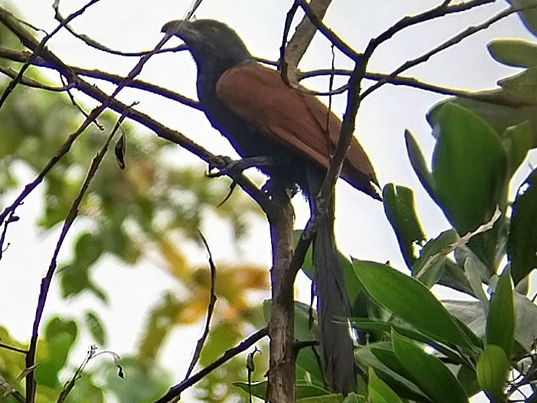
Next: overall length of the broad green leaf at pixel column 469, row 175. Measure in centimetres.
about 14.9 centimetres
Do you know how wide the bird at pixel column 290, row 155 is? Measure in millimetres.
about 112 millimetres
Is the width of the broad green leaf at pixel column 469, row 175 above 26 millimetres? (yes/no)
yes
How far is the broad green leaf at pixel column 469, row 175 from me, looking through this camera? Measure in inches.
about 38.2 inches
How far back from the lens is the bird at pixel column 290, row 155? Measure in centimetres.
about 122.3 centimetres
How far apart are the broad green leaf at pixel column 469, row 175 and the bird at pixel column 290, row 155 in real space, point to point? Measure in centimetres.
about 30.0 centimetres
